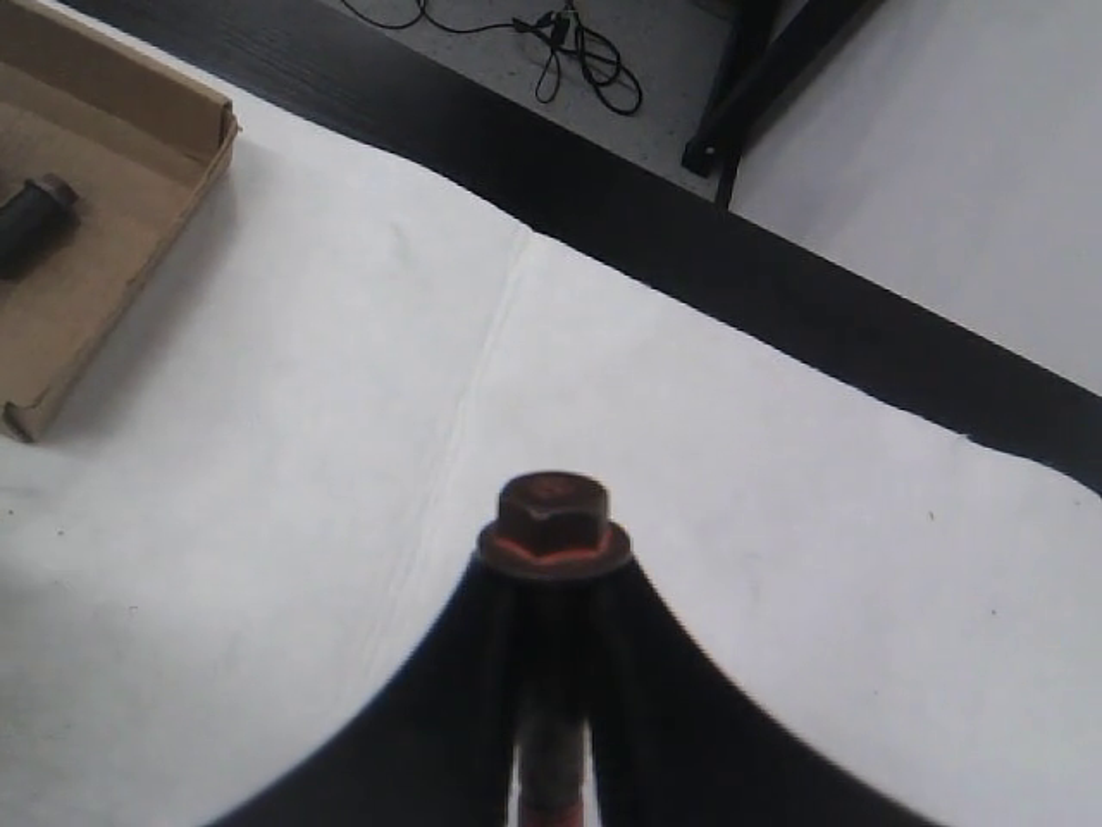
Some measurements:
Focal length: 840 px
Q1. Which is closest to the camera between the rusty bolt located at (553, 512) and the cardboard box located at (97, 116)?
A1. The rusty bolt, by the look of it.

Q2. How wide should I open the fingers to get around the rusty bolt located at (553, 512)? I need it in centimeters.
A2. About 1.5 cm across.

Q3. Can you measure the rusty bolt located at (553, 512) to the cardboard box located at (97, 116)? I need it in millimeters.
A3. Somewhere around 349 mm.

